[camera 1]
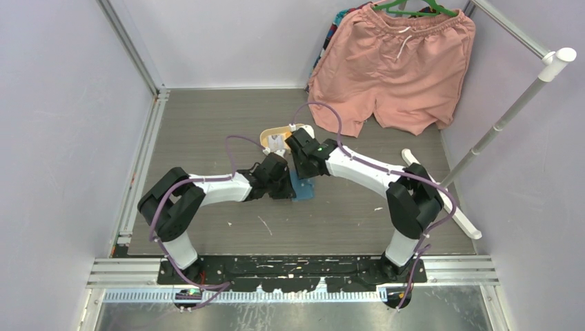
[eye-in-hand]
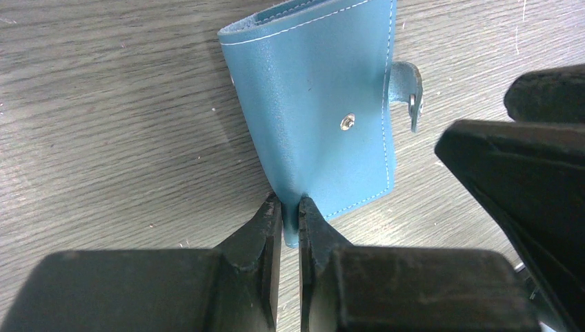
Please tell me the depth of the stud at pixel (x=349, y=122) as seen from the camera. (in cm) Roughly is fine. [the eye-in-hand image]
13 cm, roughly.
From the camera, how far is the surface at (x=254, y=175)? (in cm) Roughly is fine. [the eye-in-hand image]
About 14 cm.
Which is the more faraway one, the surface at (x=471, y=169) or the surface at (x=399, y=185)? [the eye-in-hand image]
The surface at (x=399, y=185), by depth.
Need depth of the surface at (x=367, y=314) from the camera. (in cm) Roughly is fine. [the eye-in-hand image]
It's 3 cm away.
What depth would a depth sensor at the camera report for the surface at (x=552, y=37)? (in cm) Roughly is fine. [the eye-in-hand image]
I'd say 22 cm.
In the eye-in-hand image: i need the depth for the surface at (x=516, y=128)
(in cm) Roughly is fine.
Estimated at 7 cm.
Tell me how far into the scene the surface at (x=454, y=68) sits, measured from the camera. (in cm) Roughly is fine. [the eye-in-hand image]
It's 18 cm away.
